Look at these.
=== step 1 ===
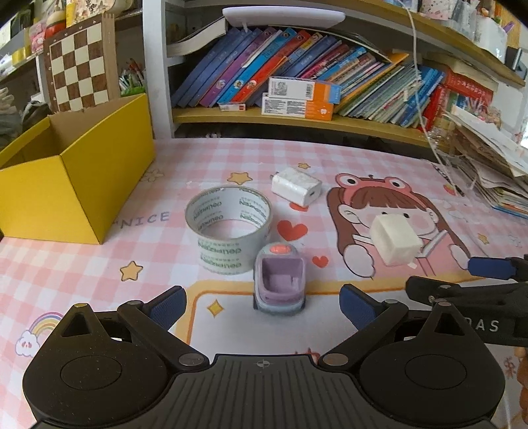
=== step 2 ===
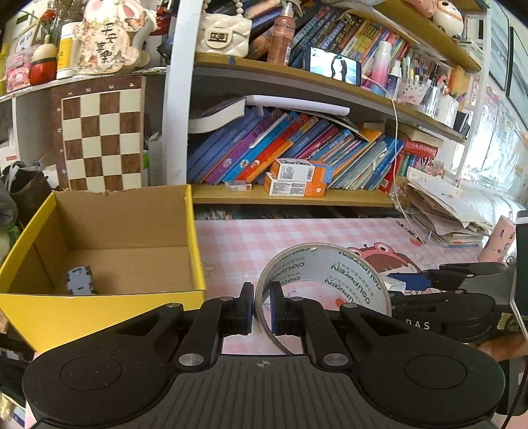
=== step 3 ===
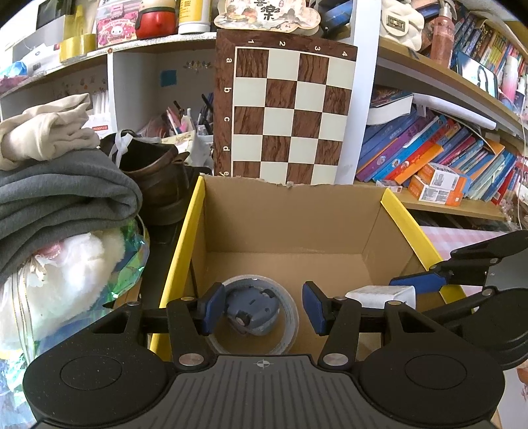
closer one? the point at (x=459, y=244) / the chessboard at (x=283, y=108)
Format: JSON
{"answer": "chessboard at (x=283, y=108)"}
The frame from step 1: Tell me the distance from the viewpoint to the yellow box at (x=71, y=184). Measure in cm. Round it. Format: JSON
{"answer_cm": 18}
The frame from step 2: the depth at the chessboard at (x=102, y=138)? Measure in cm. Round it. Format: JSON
{"answer_cm": 28}
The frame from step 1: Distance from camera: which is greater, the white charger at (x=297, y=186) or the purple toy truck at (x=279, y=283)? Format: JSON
{"answer": "white charger"}
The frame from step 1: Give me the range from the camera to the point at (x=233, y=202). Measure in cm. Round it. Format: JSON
{"answer_cm": 26}
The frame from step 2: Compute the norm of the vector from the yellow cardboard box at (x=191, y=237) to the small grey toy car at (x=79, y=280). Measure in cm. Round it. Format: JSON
{"answer_cm": 17}
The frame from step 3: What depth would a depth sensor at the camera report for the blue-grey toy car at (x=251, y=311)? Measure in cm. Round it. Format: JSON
{"answer_cm": 20}
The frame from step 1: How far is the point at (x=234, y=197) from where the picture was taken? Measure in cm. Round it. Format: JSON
{"answer_cm": 26}
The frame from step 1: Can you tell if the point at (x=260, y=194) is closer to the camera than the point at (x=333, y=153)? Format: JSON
{"answer": true}
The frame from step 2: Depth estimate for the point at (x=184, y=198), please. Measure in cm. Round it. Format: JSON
{"answer_cm": 36}
